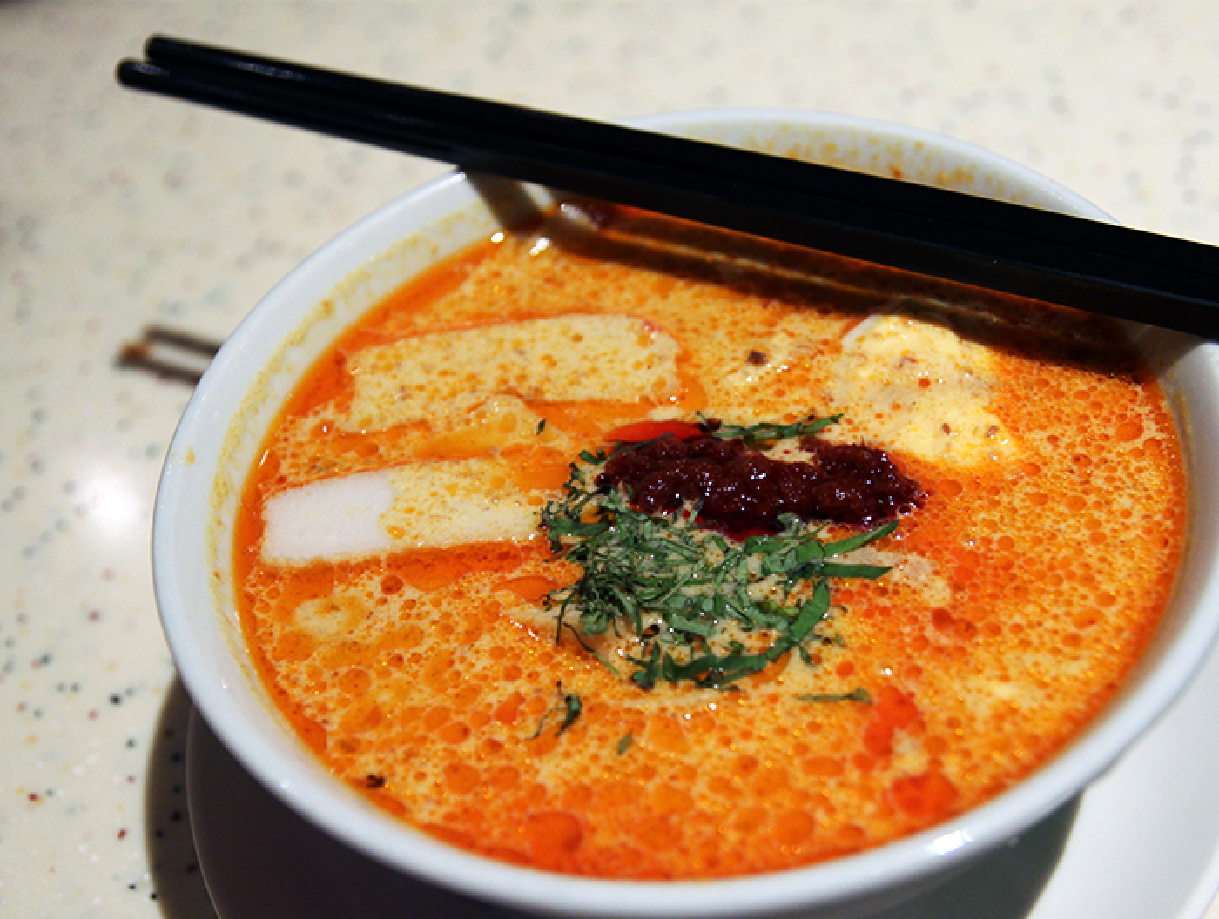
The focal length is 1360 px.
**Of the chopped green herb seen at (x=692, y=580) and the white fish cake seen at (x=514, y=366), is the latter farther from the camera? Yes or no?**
Yes

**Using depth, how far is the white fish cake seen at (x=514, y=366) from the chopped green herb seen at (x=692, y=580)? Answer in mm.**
64 mm

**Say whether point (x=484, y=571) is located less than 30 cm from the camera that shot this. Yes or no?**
Yes

